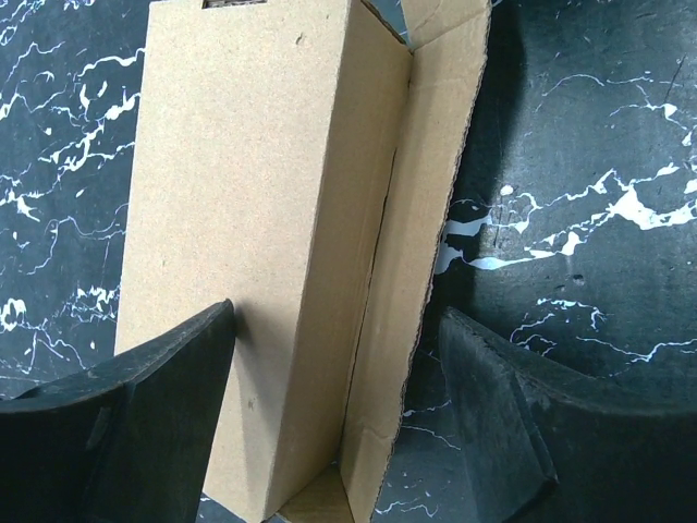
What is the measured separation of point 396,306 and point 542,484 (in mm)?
88

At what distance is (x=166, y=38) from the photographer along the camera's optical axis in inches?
6.28

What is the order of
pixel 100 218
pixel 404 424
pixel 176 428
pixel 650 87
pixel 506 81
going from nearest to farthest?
pixel 176 428, pixel 650 87, pixel 506 81, pixel 404 424, pixel 100 218

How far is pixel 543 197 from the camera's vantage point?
0.15 m

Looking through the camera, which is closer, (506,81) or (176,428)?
(176,428)

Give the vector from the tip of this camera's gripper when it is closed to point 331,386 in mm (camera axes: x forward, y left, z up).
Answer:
(15, 2, -28)

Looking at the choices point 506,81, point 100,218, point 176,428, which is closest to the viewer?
point 176,428

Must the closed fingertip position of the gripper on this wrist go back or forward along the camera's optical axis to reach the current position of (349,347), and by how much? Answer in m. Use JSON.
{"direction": "forward", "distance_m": 0.018}

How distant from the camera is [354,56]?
0.429 ft

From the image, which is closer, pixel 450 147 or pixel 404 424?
pixel 450 147

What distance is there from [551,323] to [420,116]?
8.6 cm

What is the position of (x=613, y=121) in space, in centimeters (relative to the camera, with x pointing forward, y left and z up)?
(13.6, -8.8, 4.6)

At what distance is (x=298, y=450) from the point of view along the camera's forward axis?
0.16 m

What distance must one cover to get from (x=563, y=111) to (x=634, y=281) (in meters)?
0.06

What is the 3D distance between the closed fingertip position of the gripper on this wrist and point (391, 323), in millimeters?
23

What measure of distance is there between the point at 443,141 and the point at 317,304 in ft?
0.23

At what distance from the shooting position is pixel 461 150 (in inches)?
5.54

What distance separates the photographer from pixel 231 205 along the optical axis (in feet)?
0.48

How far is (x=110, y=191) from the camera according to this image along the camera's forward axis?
267mm

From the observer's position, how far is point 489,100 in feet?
0.51

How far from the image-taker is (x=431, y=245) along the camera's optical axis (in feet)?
0.48

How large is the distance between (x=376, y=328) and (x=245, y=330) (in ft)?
0.16

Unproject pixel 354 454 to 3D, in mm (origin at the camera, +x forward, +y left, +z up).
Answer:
(167, -5, -75)

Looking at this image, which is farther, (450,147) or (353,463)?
(353,463)

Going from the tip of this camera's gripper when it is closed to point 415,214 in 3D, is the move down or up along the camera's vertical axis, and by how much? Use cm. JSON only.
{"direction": "up", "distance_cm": 3.7}

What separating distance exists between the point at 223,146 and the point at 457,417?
0.384ft

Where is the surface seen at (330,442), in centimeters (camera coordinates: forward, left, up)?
(17.6, 0.4, -7.4)
